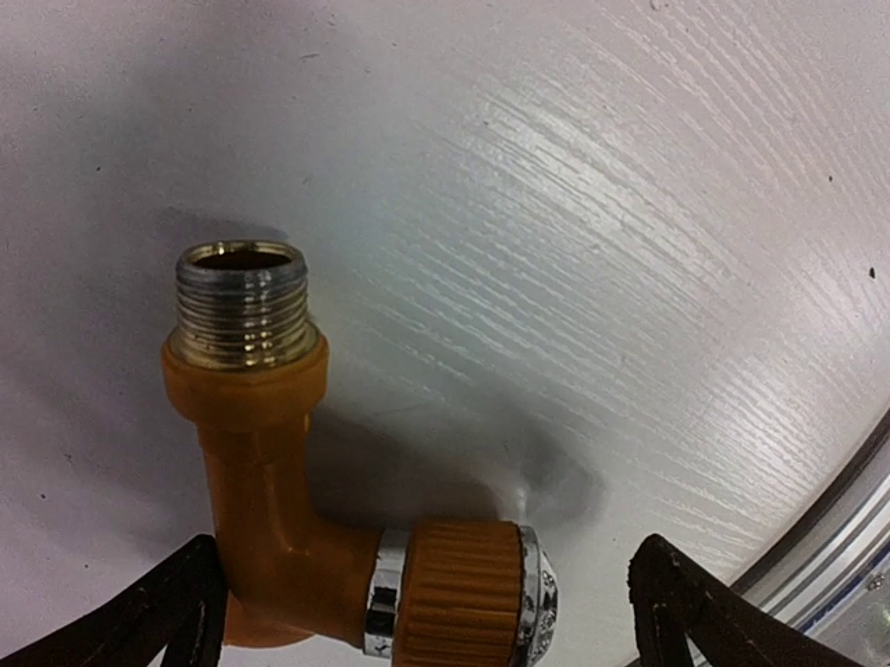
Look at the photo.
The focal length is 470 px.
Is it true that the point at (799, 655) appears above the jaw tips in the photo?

No

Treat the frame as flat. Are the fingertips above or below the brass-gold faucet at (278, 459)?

Below

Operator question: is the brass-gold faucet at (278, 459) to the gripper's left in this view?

Yes

